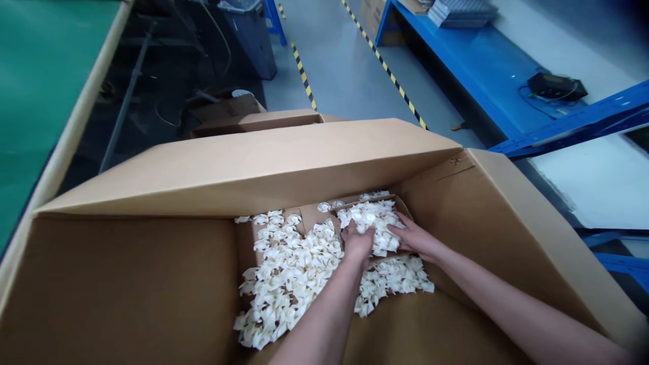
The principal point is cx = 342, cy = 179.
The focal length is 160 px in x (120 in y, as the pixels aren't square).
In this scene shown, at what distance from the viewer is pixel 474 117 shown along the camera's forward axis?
4.390ft

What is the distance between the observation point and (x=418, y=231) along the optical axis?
31.3 centimetres

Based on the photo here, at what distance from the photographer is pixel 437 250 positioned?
0.876 feet

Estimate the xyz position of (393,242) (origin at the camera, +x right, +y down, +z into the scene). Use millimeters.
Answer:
(116, 192, 366)

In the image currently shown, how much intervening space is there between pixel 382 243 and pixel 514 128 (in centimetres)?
103.4

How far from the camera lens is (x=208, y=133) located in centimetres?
65.6

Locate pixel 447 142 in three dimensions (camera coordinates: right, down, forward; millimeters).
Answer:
(172, -83, 264)

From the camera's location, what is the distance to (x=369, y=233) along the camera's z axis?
0.33 m

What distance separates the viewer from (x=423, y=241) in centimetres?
28.7

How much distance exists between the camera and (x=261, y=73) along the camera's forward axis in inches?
47.88

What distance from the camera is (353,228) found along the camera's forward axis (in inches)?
14.42

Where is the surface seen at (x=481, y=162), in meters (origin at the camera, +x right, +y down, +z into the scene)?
(0.211, -0.034, 0.243)

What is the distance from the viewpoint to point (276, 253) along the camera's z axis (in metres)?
0.45
